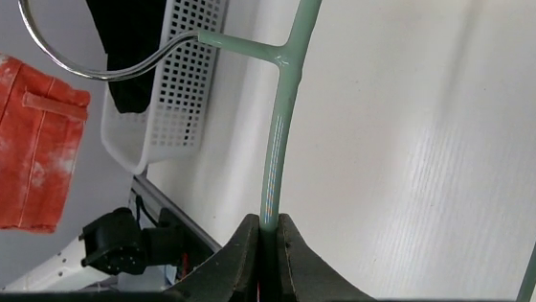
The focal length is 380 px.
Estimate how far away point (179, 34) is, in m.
0.502
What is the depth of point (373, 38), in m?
0.352
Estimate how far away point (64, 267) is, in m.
0.537
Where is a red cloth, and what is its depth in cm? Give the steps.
Location: (27, 114)
Edges: (30, 67), (30, 230)
Size in the image = 230 - 67 = 163 px
Real size ≈ 18.5 cm
Distance from the camera = focal length × real size / size in the image = 380 × 18.5 / 163 = 43.1 cm
